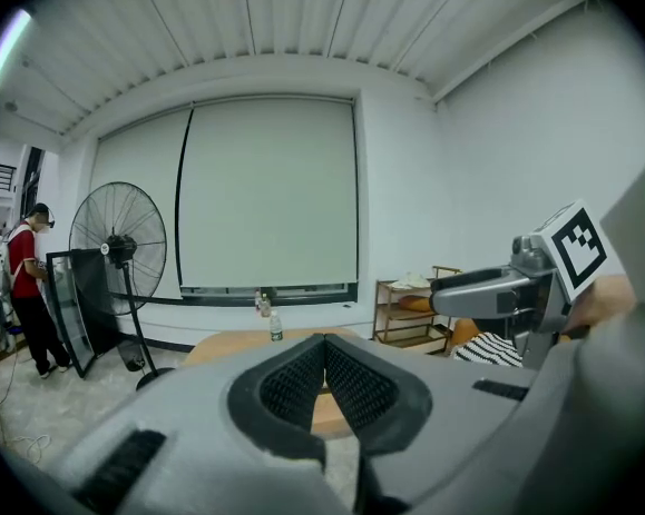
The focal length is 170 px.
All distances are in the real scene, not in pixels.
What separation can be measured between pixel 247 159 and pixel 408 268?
6.064ft

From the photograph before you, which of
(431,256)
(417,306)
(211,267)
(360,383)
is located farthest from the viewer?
(431,256)

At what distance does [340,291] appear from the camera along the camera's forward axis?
5.998 feet

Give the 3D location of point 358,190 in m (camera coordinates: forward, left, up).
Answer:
(1.568, -0.350, 0.659)

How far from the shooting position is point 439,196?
150.0 cm

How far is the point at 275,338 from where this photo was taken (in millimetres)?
845

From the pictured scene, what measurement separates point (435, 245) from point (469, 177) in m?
0.818

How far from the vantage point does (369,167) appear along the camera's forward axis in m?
1.358

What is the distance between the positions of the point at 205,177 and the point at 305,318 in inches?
63.95

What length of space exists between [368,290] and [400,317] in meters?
0.373

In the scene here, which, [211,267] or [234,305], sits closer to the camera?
[211,267]

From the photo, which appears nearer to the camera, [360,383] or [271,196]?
[360,383]

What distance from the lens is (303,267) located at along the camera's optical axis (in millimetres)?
1569

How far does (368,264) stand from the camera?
1456mm

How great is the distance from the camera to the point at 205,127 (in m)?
1.251

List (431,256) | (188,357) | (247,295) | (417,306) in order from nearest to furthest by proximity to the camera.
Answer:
(188,357) → (417,306) → (431,256) → (247,295)

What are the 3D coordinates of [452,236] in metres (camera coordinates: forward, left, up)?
(1.574, -1.435, 0.228)

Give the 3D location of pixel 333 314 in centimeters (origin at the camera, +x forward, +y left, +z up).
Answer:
(151.2, -10.2, -52.6)

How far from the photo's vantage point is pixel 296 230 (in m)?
1.524

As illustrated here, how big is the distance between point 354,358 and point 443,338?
1776 mm

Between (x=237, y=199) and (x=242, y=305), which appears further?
(x=242, y=305)

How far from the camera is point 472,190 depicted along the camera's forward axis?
50.77 inches

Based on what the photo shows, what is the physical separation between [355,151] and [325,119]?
18.59 inches
